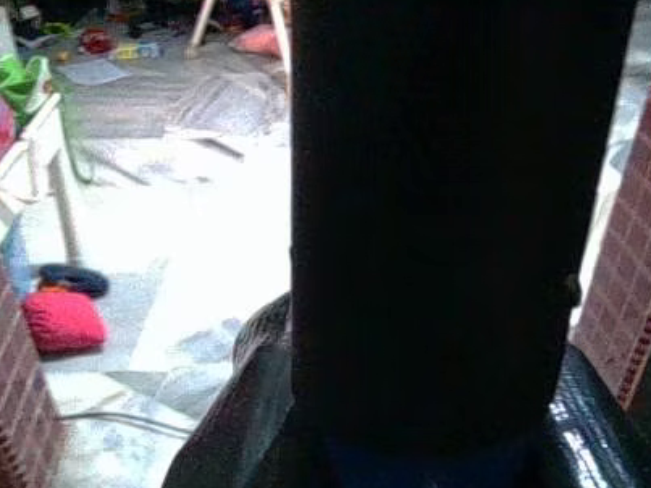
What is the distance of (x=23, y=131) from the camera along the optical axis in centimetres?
114.0

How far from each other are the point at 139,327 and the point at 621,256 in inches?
35.46

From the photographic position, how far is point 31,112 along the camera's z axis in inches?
46.64

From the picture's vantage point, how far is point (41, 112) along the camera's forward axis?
1.207 metres

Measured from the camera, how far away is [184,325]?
4.373ft

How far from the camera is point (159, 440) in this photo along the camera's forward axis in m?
1.088

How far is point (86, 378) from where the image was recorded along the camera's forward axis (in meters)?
1.205

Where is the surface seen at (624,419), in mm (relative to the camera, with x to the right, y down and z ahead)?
(29, 17, 63)

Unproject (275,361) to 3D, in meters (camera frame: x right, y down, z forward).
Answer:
(-0.005, 0.012, 0.068)

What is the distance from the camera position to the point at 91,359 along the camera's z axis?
49.06 inches

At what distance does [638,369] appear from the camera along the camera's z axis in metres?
0.910

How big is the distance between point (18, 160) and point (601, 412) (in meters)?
1.155

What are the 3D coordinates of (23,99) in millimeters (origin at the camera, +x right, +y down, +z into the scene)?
(-522, -249, 1166)

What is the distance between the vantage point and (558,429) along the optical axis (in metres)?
0.061

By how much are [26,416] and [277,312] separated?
0.990 meters
